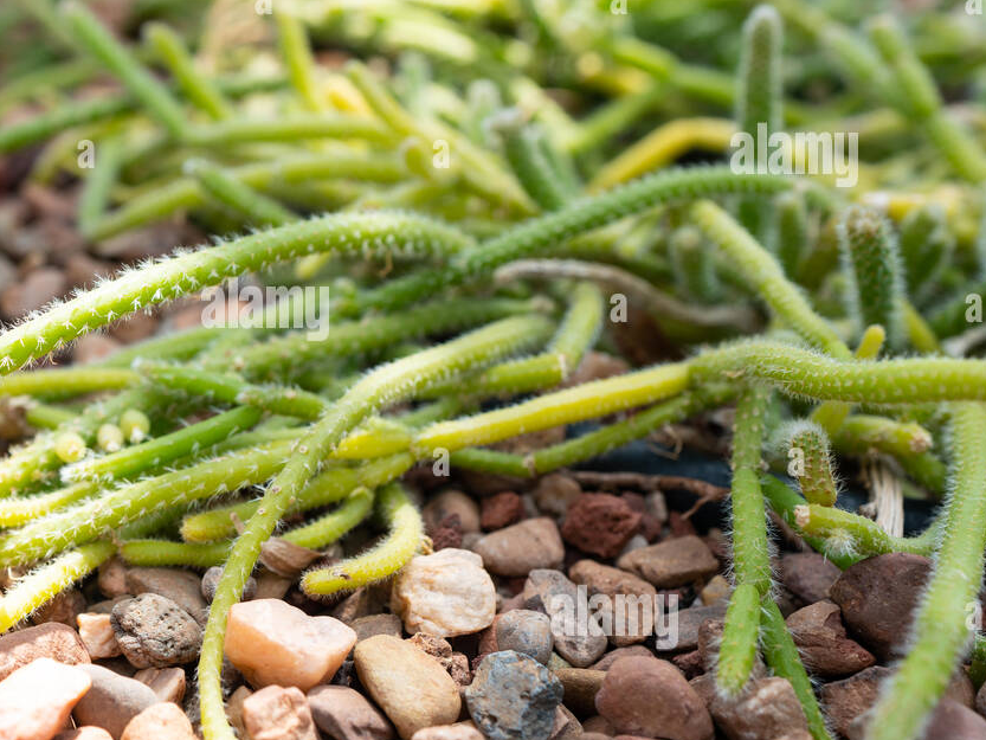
[request] Compute the real length of the reddish brown rock seen at (653, 701). (in centimetres) Leave out the unit.
[reply] 2.0
[request] Give me the depth of the pebble seen at (10, 718). (in centimetres) Leave out the unit.
[reply] 25.0
